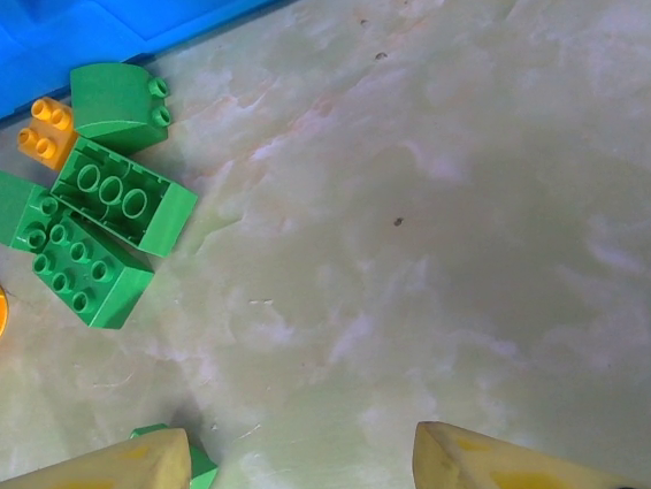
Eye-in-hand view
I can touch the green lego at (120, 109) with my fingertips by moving 8.0 cm to the left, 5.4 cm up and 14.4 cm forward.
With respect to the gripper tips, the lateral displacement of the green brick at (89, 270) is 9.2 cm to the left.
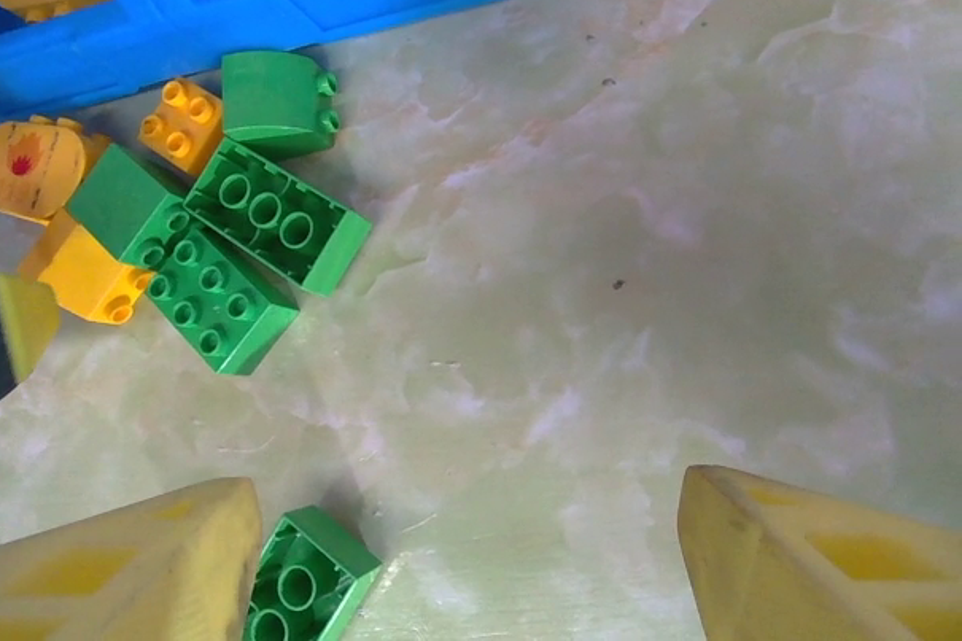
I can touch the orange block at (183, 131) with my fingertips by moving 11.0 cm to the left, 1.7 cm up and 17.2 cm forward.
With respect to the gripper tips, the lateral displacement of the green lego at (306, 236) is 5.6 cm to the left.
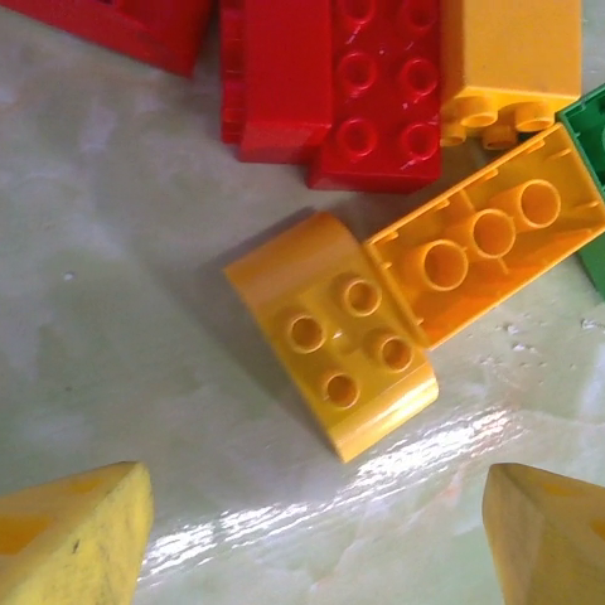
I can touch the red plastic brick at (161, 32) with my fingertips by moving 3.7 cm to the left, 7.2 cm up and 6.1 cm forward.
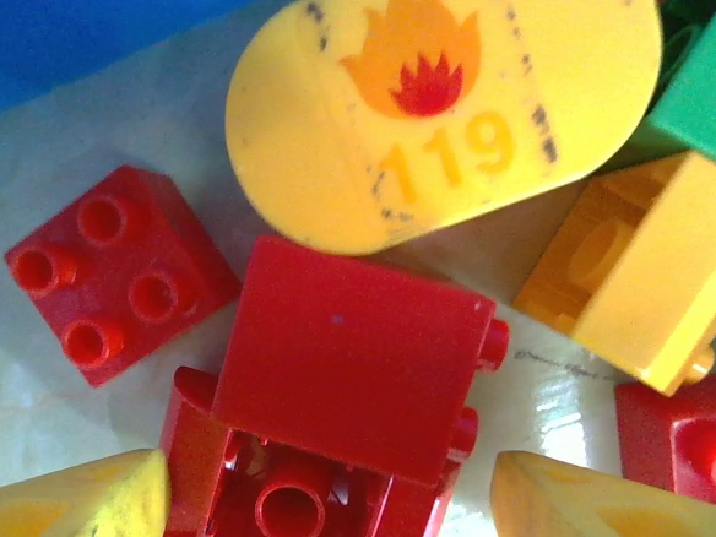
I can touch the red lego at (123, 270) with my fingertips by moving 3.8 cm to the left, 3.4 cm up and 0.9 cm forward.
